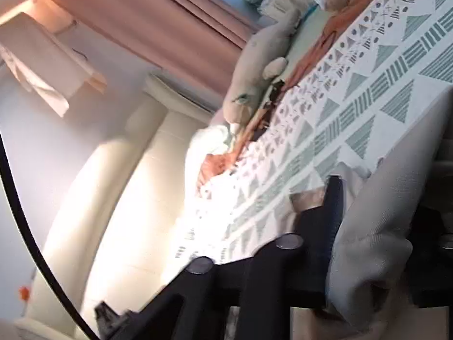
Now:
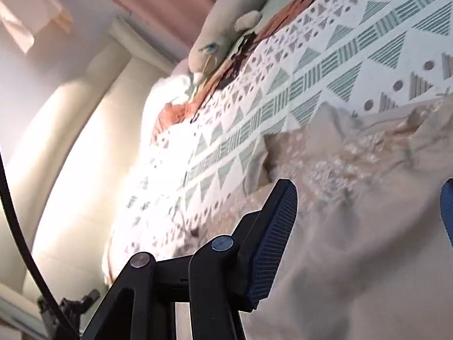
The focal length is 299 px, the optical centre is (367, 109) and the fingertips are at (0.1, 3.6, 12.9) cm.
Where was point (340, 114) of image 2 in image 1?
[354, 174]
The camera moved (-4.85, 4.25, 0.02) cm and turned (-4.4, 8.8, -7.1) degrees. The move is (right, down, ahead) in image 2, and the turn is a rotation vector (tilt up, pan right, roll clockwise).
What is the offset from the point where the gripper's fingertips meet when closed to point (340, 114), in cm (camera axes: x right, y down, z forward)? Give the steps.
Match in image 1: (354, 174)
Lens distortion: small
Corrected for the turn = (354, 174) rotated by (4.4, -8.8, 7.1) degrees = (301, 146)
Disparity in x = 301 − 340 = -39 px
Pixels from centre = 301 − 367 = -66 px
Depth = (focal length × move right − pixels from centre × move ahead) / disparity = (299 × (-4.85) − (-66) × 0.02) / (-39) = (-1450.15 − (-1.32)) / (-39) = -1448.83 / (-39) = 37.1 cm
Right of the camera = (x − centre x) × depth / focal length = (340 − 367) × 37.1 / 299 = -3.4 cm
Down from the camera = (y − centre y) × depth / focal length = (114 − 109) × 37.1 / 299 = 0.6 cm
From the fingertips = (right, down, depth) − fingertips = (-3.4, 0.6, 37.1) − (0.1, 3.6, 12.9) = (-3.5, -3.0, 24.2) cm
Is that point where the fingertips would close? no
